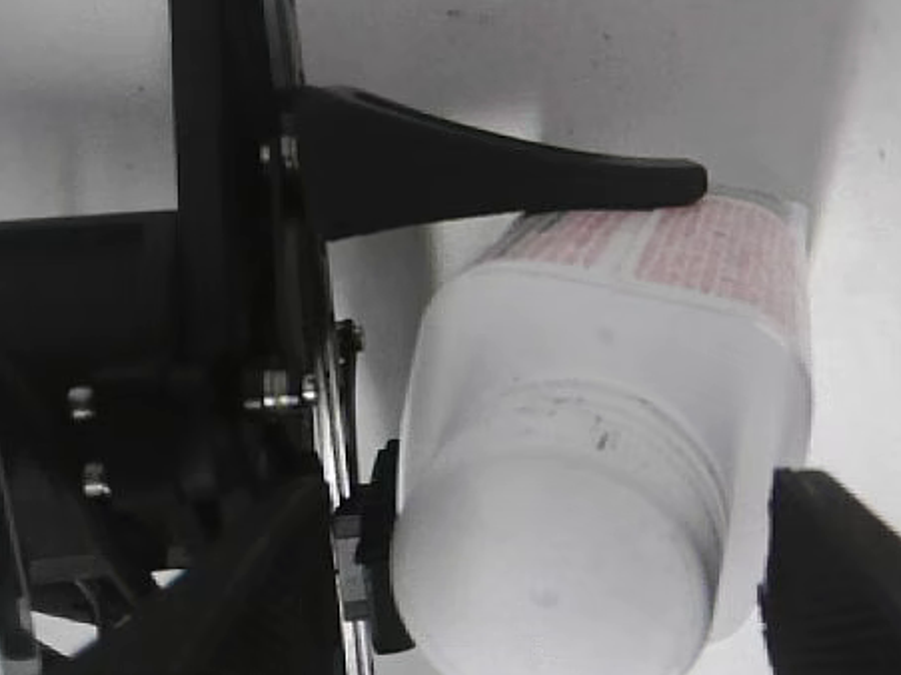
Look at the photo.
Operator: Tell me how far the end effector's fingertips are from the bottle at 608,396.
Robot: 0.021m
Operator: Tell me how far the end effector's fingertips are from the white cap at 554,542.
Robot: 0.016m
